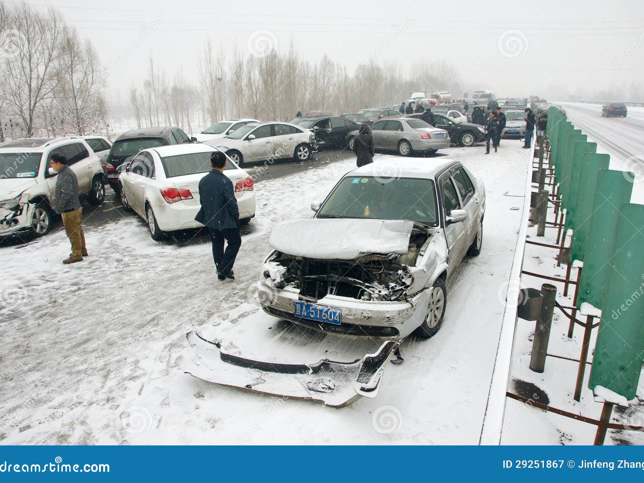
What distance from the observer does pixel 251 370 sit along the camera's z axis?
360cm

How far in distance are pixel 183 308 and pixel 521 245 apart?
168 inches

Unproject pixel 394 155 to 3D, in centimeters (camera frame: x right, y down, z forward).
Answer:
(294, -349, 1662)

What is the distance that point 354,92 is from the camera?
49.9 m

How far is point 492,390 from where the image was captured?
254cm

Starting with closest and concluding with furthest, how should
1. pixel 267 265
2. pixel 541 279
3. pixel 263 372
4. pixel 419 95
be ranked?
pixel 263 372 → pixel 267 265 → pixel 541 279 → pixel 419 95

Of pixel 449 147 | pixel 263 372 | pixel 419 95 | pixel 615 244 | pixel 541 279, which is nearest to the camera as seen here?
pixel 615 244

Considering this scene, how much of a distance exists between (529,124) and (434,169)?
48.5 ft

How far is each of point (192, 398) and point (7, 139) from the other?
20.1 metres

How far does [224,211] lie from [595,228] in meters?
4.23

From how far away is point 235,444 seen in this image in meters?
2.92

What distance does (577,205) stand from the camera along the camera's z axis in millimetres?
5692

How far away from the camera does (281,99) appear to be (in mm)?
34057

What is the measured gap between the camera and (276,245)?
4191 mm

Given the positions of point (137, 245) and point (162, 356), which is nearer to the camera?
point (162, 356)

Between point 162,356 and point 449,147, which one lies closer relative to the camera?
point 162,356

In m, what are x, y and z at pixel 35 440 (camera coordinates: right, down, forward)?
(-2.10, 1.46, 3.01)

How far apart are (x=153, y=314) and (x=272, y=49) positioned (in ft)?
103

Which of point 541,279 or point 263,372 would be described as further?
point 541,279

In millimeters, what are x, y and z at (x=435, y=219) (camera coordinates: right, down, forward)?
(1299, -248, 4647)

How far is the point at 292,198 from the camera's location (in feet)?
34.0

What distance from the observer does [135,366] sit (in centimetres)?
389

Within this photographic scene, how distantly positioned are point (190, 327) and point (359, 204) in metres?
2.45
